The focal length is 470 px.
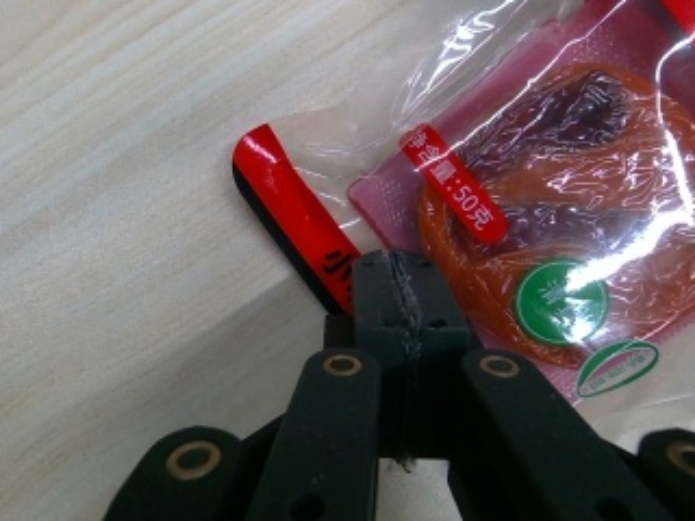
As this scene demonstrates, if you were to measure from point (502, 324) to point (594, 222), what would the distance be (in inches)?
1.02

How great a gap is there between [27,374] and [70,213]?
0.037m

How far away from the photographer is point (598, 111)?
9.1 centimetres

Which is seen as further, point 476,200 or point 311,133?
point 311,133

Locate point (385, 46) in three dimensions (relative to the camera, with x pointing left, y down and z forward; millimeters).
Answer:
(-10, -58, 127)

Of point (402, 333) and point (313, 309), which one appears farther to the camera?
point (313, 309)

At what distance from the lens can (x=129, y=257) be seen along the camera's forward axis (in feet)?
0.359

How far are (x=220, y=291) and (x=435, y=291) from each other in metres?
0.053

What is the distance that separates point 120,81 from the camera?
0.116 metres

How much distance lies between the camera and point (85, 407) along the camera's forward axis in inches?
4.05

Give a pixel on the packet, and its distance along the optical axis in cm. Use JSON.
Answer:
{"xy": [585, 218], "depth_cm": 8.8}

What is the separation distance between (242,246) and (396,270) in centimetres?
4.2

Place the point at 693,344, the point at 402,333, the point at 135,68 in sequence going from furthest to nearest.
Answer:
the point at 135,68 > the point at 693,344 > the point at 402,333

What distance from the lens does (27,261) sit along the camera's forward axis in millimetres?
106

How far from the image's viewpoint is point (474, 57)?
0.105 meters

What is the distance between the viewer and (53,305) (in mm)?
105

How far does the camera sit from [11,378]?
10.2 centimetres

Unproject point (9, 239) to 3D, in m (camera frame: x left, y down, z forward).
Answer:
(0.077, -0.005, 0.107)
